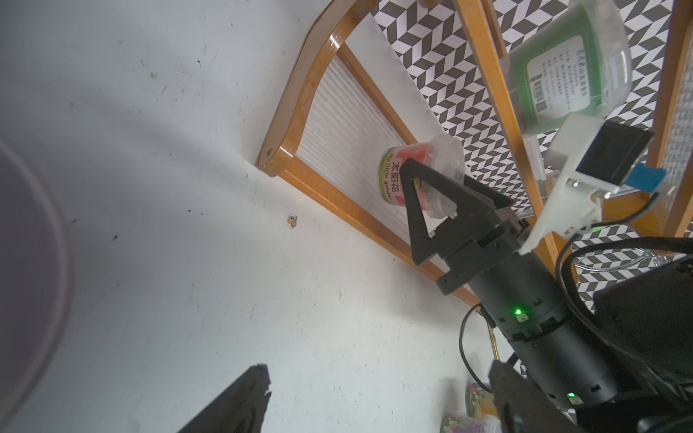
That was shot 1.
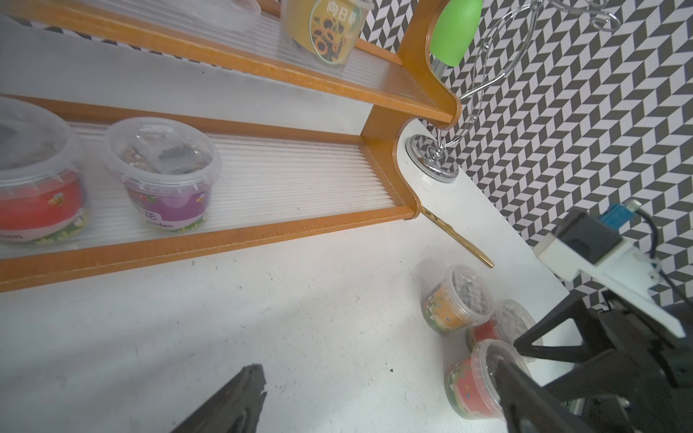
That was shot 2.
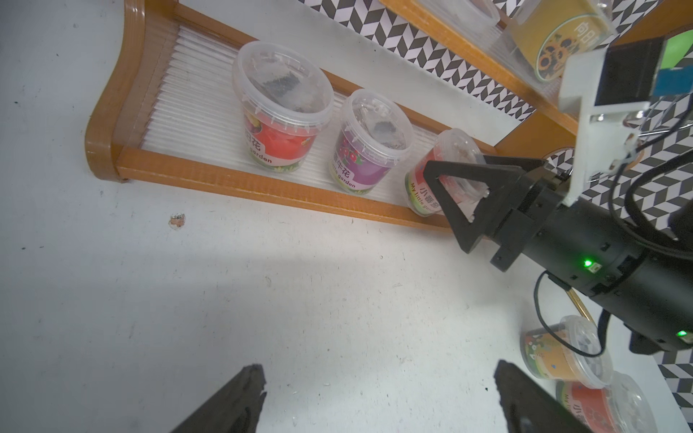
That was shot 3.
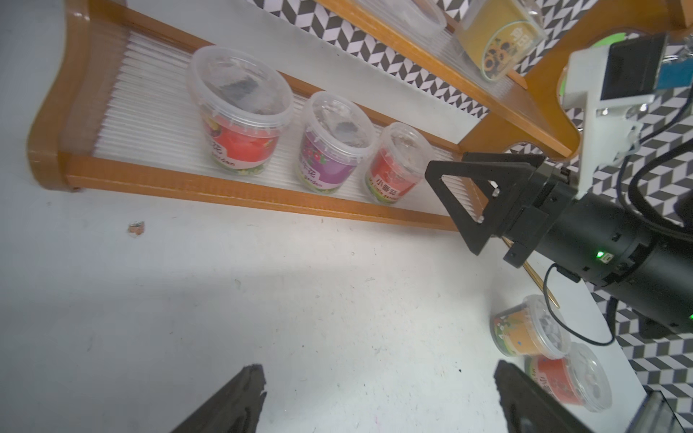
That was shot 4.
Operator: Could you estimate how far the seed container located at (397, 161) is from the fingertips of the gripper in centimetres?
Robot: 19.9
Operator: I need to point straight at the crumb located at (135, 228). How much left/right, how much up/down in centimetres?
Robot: left by 17.0, up by 1.1
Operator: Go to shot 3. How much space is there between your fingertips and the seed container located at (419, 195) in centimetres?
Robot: 19.6
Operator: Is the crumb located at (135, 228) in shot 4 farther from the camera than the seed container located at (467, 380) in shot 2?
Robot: No.
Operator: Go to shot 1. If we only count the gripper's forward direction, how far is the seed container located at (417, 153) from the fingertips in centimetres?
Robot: 16.4
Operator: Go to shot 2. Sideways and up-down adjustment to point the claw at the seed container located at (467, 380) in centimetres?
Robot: right by 9.8, down by 14.2
